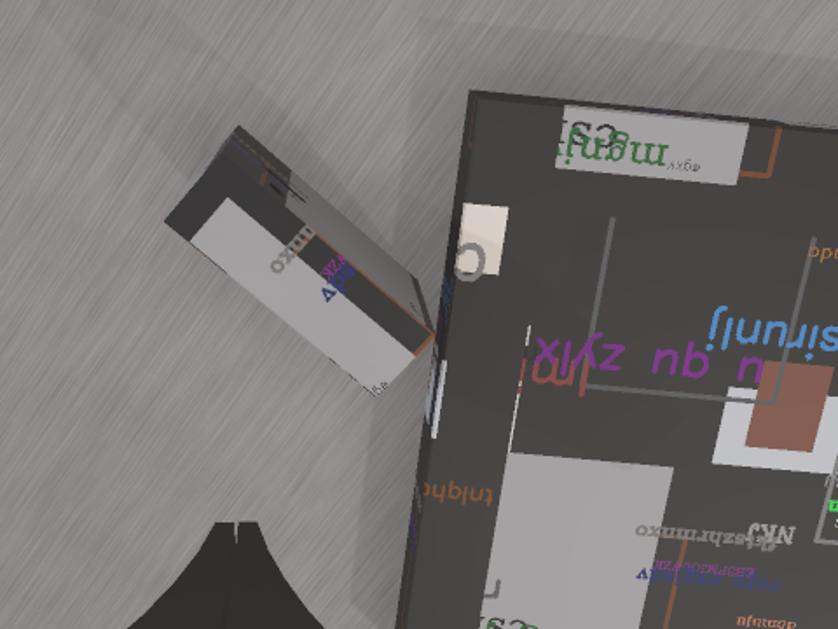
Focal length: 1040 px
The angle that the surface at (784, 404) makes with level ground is 0°.
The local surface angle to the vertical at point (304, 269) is 90°.
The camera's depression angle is 72°.
